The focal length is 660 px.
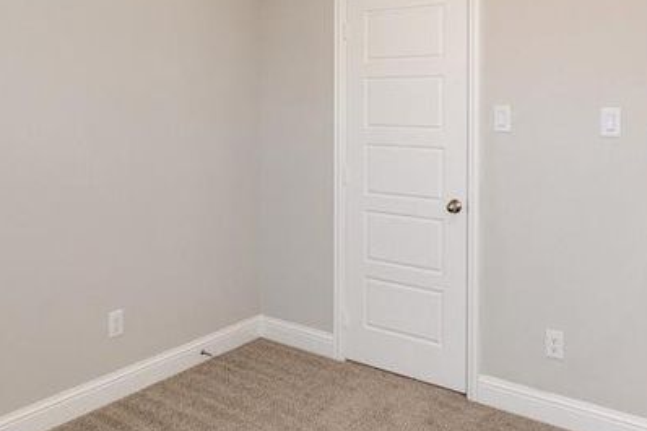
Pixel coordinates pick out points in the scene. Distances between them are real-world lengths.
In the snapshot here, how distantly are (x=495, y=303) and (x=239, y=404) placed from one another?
4.29 feet

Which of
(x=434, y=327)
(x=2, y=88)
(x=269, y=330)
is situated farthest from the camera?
(x=269, y=330)

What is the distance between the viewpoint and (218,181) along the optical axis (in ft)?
12.4

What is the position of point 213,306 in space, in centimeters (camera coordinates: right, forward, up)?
(-62, 384, -49)

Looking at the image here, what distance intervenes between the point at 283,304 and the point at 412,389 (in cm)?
98

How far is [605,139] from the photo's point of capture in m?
2.77

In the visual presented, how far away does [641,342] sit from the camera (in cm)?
281

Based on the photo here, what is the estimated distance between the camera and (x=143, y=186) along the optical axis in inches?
132

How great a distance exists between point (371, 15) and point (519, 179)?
3.90 ft

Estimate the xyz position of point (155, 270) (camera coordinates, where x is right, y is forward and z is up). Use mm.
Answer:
(-867, 3481, -264)

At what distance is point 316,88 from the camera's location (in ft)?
12.2

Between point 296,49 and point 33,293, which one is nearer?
point 33,293

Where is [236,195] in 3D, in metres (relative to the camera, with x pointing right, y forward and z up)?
(-0.51, 3.90, 0.14)

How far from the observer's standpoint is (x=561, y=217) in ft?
9.66

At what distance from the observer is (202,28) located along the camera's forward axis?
3.53 meters

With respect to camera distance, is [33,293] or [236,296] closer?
[33,293]

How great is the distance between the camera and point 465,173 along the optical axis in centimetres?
323

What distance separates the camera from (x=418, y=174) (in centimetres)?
342

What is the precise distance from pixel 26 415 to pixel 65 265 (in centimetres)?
64

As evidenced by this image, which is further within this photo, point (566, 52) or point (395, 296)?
point (395, 296)

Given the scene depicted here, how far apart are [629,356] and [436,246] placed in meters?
1.01

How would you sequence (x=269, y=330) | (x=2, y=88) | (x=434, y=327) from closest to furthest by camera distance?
(x=2, y=88), (x=434, y=327), (x=269, y=330)

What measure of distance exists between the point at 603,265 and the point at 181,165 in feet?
7.02
